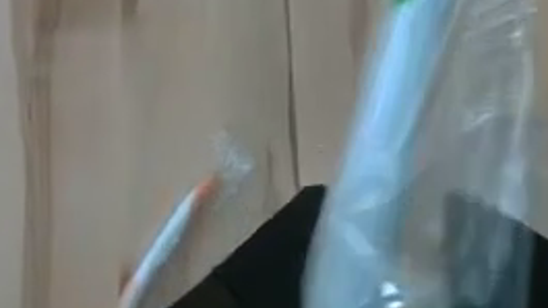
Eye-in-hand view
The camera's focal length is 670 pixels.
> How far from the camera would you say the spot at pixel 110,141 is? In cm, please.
~33.8 cm
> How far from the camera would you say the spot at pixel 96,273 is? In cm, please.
~32.5 cm
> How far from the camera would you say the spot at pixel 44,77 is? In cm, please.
~34.3 cm
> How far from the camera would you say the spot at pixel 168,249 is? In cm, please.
~32.6 cm
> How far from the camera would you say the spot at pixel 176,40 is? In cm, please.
~34.9 cm
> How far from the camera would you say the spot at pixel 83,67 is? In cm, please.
~34.5 cm
